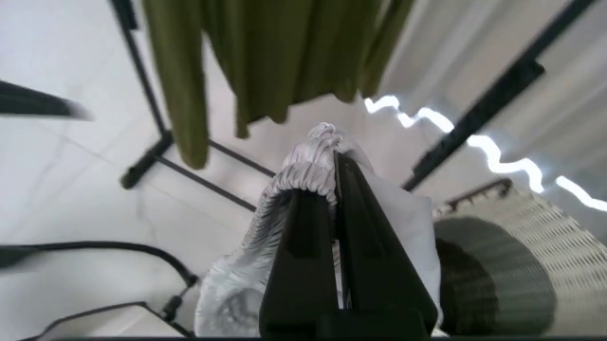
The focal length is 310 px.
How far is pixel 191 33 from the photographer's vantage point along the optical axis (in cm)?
48.1

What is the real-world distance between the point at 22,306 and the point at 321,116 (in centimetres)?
108.4

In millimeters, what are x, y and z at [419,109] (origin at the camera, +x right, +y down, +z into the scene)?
(509, -253, 1312)

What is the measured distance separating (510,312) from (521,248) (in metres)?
0.179

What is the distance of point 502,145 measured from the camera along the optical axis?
1297 mm

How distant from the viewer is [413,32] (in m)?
1.080

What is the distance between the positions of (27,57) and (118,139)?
531 millimetres

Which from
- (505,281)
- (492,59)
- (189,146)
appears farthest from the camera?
(492,59)

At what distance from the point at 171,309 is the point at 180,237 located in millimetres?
318

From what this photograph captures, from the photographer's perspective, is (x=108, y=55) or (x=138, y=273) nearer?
(x=138, y=273)

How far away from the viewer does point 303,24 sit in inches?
20.08

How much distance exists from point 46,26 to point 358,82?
53.30 inches

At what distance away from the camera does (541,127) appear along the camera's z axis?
114.7 centimetres

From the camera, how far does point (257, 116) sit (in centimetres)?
67.0

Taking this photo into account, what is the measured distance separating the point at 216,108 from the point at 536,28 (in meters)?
1.108

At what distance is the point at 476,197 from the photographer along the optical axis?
587 mm

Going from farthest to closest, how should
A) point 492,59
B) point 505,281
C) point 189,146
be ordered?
point 492,59 > point 505,281 > point 189,146

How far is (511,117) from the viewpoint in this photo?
1210 mm

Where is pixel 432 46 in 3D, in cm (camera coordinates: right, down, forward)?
(47.4, -43.5, 109.4)

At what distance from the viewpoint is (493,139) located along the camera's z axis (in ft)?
4.300

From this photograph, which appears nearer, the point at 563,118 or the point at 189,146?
the point at 189,146

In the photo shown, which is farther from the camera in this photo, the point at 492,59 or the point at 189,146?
the point at 492,59

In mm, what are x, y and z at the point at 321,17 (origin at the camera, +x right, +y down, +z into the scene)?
(36, -263, 535)
